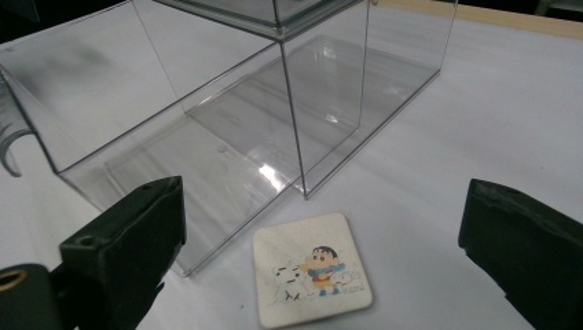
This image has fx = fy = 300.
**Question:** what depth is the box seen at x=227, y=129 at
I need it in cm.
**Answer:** approx. 25.8 cm

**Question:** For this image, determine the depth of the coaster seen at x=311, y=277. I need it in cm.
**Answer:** approx. 15.9 cm

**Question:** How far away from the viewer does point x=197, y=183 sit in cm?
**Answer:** approx. 22.2 cm

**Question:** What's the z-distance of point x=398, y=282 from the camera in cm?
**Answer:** approx. 15.7 cm

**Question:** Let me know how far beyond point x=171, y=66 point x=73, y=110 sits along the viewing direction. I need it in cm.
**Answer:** approx. 7.3 cm

